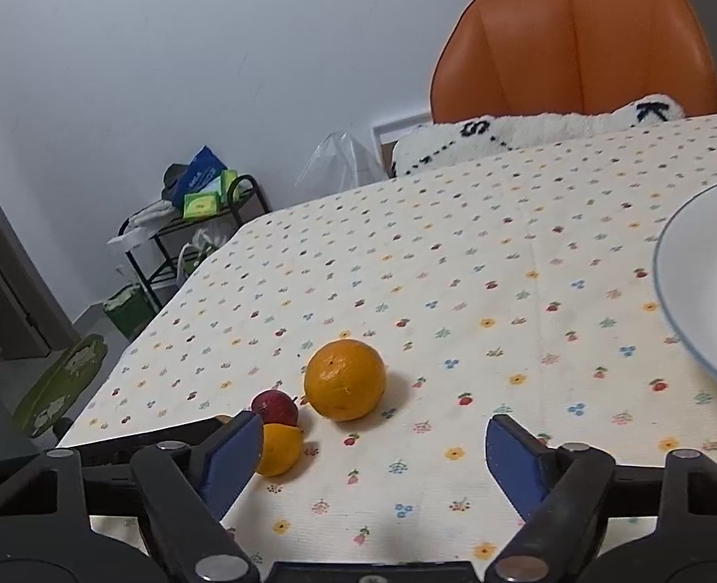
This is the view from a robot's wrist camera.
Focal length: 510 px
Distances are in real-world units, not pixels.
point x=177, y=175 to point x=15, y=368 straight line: 6.0 feet
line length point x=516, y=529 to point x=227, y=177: 6.0 feet
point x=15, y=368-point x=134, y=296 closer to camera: point x=134, y=296
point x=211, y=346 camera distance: 1.2 feet
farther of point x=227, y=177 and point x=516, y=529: point x=227, y=177
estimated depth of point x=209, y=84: 5.8 feet
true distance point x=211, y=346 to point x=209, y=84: 5.6 feet
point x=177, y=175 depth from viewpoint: 6.3 feet
